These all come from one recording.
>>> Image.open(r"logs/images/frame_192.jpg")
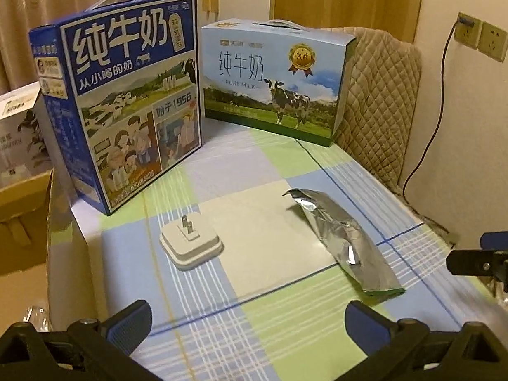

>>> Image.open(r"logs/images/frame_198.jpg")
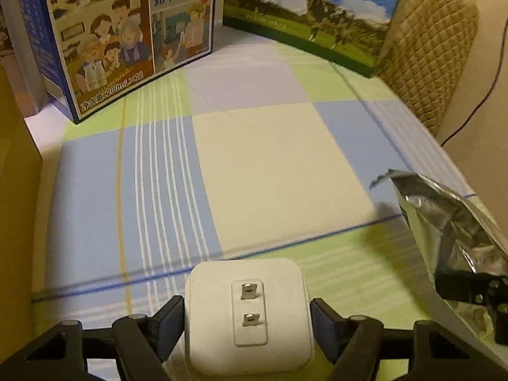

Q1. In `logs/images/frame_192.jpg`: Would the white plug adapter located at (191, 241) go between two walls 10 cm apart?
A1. Yes

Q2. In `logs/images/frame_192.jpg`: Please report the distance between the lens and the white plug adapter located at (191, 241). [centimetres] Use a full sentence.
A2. The distance from the camera to the white plug adapter located at (191, 241) comes out to 35.7 cm.

